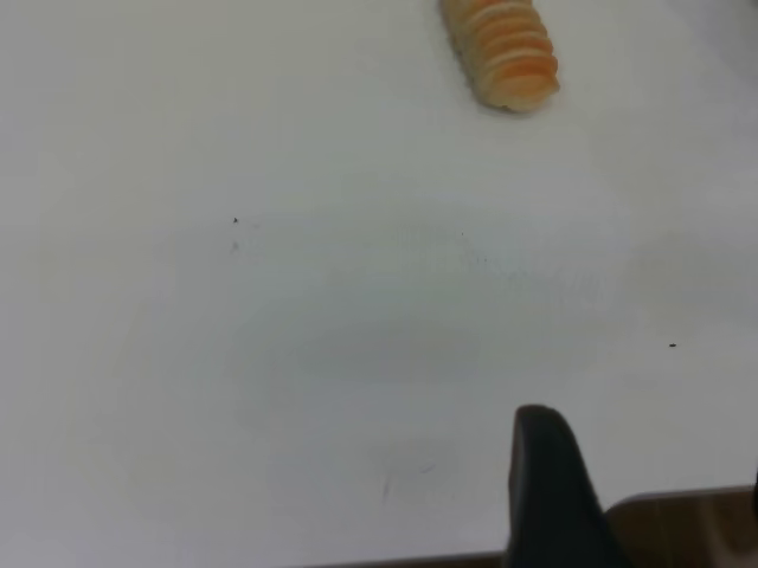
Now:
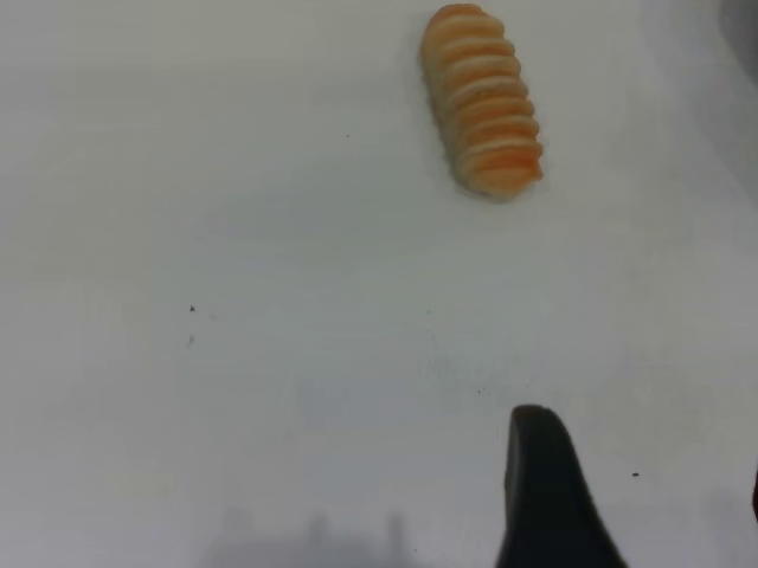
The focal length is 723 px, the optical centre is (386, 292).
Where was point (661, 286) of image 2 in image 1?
[684, 181]
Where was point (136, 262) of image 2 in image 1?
[183, 184]
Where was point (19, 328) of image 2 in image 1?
[77, 243]
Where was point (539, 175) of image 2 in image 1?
[556, 86]
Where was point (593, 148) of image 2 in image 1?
[607, 68]
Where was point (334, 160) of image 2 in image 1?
[362, 92]
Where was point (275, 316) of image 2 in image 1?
[311, 224]
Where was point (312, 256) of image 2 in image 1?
[344, 172]
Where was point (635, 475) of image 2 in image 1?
[672, 345]
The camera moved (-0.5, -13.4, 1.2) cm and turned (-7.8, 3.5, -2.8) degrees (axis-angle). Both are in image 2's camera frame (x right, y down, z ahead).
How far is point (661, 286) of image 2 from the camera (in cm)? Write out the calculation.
Same point in image 1: (684, 181)
Lens distortion: small
Without the rotation = (684, 181) rotated by (7.8, -3.5, 2.8) degrees = (649, 95)
Parallax in y = 95 - 286 = -191 px
Pixels from centre = 95 - 292 = -197 px
Depth = (focal length * move down - pixels from centre * move ahead) / parallax = (723 * (-13.4) - (-197) * 1.2) / (-191) = (-9688.2 - (-236.4)) / (-191) = -9451.8 / (-191) = 49.5 cm
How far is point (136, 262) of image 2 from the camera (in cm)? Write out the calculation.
Same point in image 1: (183, 184)
Lens distortion: small
Without the rotation = (183, 184) rotated by (7.8, -3.5, 2.8) degrees = (135, 66)
Parallax in y = 66 - 262 = -196 px
Pixels from centre = 66 - 292 = -226 px
Depth = (focal length * move down - pixels from centre * move ahead) / parallax = (723 * (-13.4) - (-226) * 1.2) / (-196) = (-9688.2 - (-271.2)) / (-196) = -9417 / (-196) = 48.0 cm
